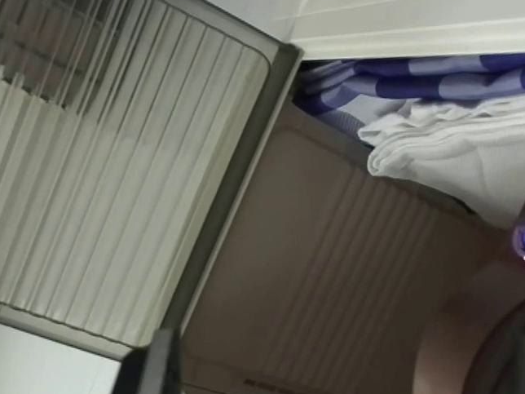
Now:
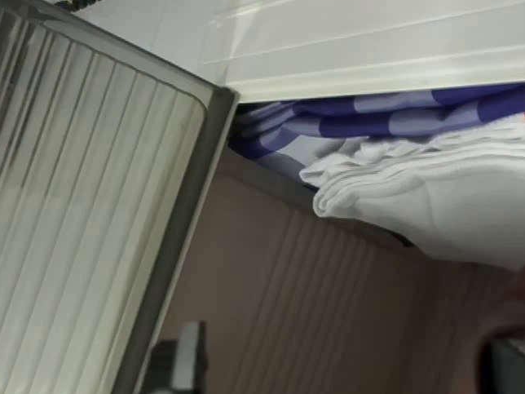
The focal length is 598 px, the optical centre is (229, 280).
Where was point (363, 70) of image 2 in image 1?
[412, 33]
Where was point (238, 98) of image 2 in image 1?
[302, 55]
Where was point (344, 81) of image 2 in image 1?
[398, 42]
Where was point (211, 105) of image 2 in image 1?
[275, 61]
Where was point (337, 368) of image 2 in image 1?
[386, 326]
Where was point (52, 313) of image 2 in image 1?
[117, 245]
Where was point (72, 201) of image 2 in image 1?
[141, 144]
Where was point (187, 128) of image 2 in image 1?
[253, 81]
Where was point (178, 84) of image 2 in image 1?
[244, 39]
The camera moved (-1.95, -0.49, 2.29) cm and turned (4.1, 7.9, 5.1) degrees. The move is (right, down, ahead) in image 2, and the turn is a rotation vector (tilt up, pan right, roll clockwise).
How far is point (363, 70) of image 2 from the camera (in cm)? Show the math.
Match in image 1: (412, 33)
Lens distortion: small
With the camera's turn undone = (412, 33) rotated by (-4.1, -7.9, -5.1) degrees = (302, 77)
Disparity in x = 302 − 363 = -61 px
Pixels from centre = 302 − 229 = 73 px
Depth = (focal length × move right − pixels from centre × move ahead) ÷ disparity = (598 × (-1.95) − 73 × 2.29) ÷ (-61) = (-1166.1 − 167.17) ÷ (-61) = -1333.27 ÷ (-61) = 21.9 cm
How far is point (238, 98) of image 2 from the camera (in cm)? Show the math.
Match in image 1: (302, 55)
Lens distortion: small
With the camera's turn undone = (302, 55) rotated by (-4.1, -7.9, -5.1) degrees = (201, 102)
Disparity in x = 201 − 238 = -37 px
Pixels from centre = 201 − 229 = -28 px
Depth = (focal length × move right − pixels from centre × move ahead) ÷ disparity = (598 × (-1.95) − (-28) × 2.29) ÷ (-37) = (-1166.1 − (-64.12)) ÷ (-37) = -1101.98 ÷ (-37) = 29.8 cm
